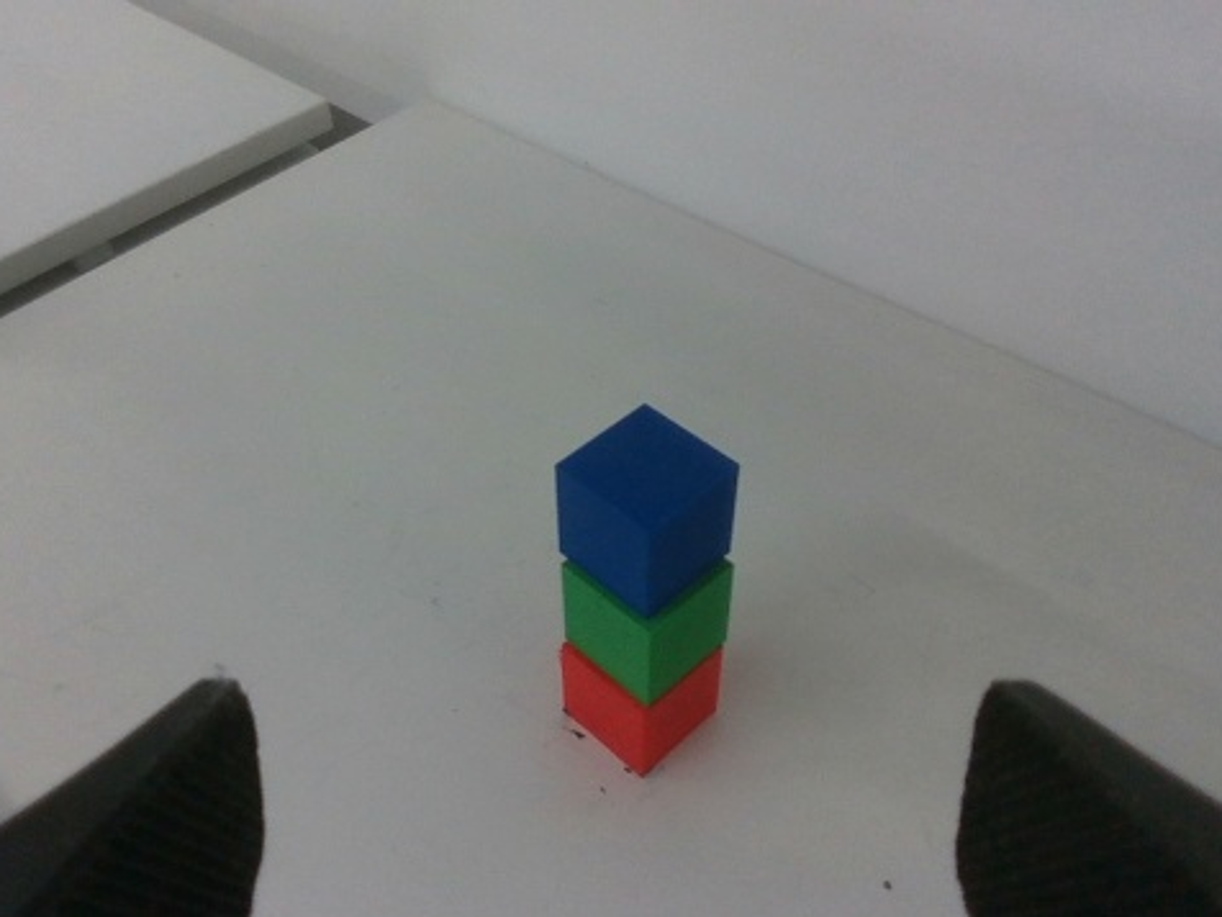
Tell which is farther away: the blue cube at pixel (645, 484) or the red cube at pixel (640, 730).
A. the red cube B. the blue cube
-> A
